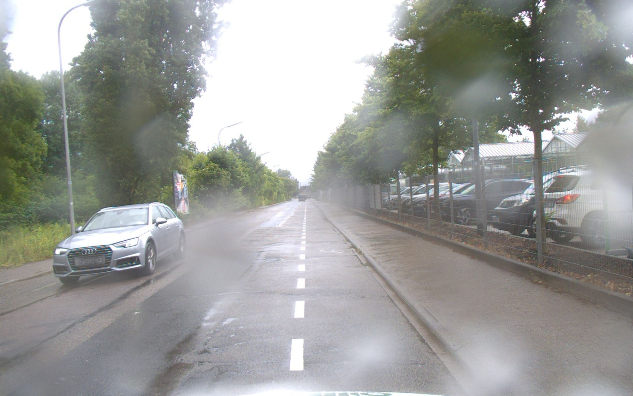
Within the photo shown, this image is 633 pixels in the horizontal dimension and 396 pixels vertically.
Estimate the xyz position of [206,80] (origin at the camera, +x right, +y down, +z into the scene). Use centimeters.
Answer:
(-756, -714, 3498)

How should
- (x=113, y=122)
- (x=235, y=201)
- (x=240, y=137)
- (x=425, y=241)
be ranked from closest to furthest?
1. (x=425, y=241)
2. (x=113, y=122)
3. (x=235, y=201)
4. (x=240, y=137)

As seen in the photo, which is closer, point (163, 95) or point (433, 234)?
point (433, 234)

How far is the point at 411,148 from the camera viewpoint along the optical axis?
1908 centimetres

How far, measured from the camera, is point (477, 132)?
15417 millimetres

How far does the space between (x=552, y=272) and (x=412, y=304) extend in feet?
6.95

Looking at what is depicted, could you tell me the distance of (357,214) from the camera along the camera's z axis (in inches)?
1358

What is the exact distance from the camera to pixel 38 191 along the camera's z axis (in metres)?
64.3

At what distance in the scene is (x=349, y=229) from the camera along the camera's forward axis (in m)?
21.6

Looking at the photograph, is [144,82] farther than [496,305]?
Yes

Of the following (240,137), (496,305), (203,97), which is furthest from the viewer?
(240,137)

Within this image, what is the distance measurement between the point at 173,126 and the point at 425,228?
902 inches

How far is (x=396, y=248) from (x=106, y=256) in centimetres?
677

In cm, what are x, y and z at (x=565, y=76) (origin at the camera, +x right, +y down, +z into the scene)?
(416, -192, 907)

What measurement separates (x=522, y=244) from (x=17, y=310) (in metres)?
9.28

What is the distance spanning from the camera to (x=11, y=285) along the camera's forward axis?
12.1 m

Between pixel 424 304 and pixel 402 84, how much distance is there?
10.1 m

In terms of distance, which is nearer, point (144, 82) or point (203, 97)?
point (144, 82)

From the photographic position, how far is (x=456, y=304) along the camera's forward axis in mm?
6827

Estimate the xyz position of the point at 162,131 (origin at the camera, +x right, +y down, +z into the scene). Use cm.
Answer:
(-970, -367, 3243)

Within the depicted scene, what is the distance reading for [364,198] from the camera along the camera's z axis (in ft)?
110

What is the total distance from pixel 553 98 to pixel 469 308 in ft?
14.4

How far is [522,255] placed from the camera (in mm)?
9214
